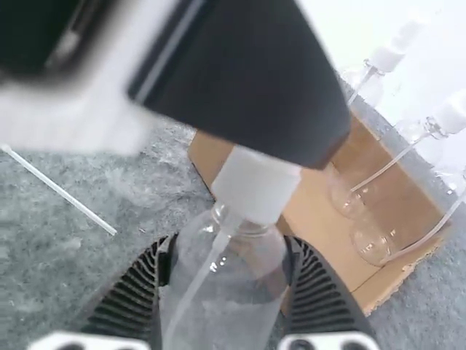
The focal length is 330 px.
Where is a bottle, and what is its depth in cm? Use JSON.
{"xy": [228, 282], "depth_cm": 10.7}
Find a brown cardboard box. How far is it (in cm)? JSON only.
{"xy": [309, 218], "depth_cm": 28.2}
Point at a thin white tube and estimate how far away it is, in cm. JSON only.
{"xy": [18, 158], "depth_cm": 20.5}
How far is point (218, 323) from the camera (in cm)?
11.1
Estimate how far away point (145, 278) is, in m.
0.100
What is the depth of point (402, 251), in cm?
27.7
